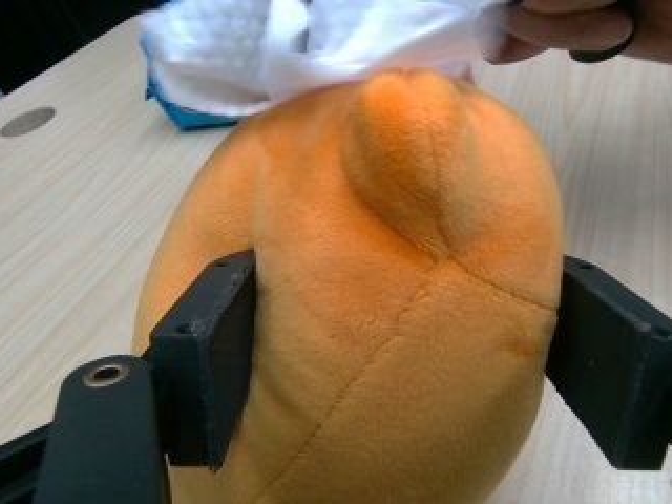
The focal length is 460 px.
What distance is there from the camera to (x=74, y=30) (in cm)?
145.1

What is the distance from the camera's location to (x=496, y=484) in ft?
0.285

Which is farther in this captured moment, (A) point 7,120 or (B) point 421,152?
(A) point 7,120

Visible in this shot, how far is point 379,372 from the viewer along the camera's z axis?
3.00 inches

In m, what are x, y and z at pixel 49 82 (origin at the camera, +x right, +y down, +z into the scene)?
(-0.296, -0.175, 0.483)

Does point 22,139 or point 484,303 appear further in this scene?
point 22,139

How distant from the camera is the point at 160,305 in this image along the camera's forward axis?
0.101 m

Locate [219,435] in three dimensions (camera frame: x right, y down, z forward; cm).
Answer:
(-1.8, 2.9, 7.1)

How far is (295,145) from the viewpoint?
89 mm

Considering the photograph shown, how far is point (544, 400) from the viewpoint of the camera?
16.2 cm

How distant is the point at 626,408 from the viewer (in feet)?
0.226

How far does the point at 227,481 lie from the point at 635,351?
0.076 m

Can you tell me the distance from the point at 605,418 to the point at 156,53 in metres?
0.111

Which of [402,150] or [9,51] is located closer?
[402,150]

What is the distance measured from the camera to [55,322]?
24.2cm

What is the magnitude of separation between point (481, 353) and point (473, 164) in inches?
1.26

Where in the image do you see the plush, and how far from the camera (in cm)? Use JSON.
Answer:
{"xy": [374, 316], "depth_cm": 7.7}
